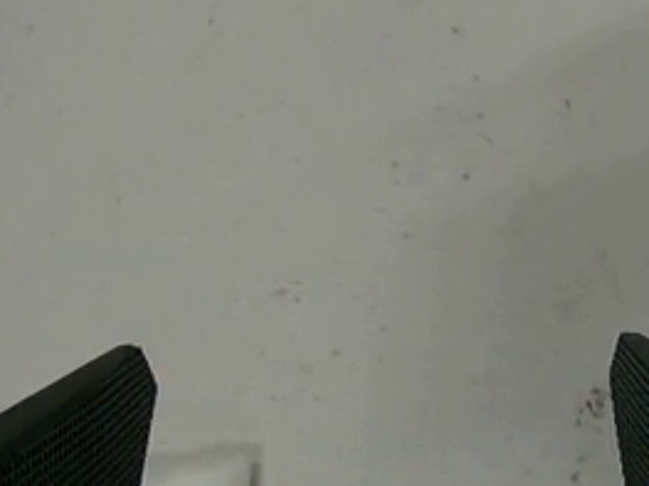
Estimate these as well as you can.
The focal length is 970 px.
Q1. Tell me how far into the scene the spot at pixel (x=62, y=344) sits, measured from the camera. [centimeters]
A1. About 38.8 cm from the camera.

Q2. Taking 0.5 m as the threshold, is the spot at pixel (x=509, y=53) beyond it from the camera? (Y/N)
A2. N

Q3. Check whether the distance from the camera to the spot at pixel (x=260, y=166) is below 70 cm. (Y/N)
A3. Y

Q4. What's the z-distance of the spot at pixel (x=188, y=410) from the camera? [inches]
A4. Maybe 13.0 in.

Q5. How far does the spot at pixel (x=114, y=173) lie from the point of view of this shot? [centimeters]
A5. Depth: 39.1 cm.

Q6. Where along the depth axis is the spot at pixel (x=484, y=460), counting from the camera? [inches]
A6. That's 9.7 in.

